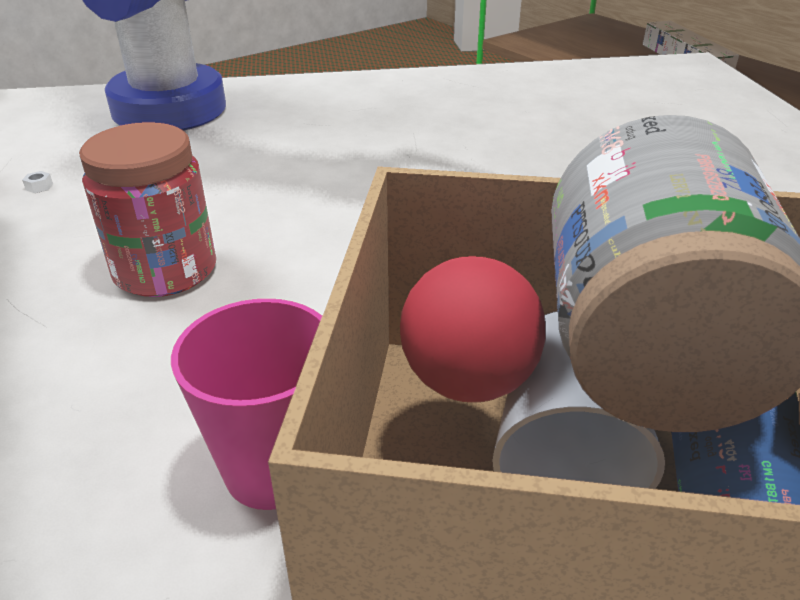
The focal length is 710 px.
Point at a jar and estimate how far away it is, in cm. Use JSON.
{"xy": [676, 277], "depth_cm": 22.4}
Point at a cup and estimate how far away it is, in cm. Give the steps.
Location: (244, 369)
Endpoints: (215, 463), (255, 299)
Span in the image = sqrt((255 - 215)^2 + (463 - 299)^2) = 169 px
True span ≈ 7.8 cm
Distance = focal length * true span / span in the image = 710 * 7.8 / 169 = 32.8 cm
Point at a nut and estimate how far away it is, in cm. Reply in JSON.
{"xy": [37, 182], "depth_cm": 59.5}
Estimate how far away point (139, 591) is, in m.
0.308
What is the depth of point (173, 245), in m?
0.456
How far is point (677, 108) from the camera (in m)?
0.746
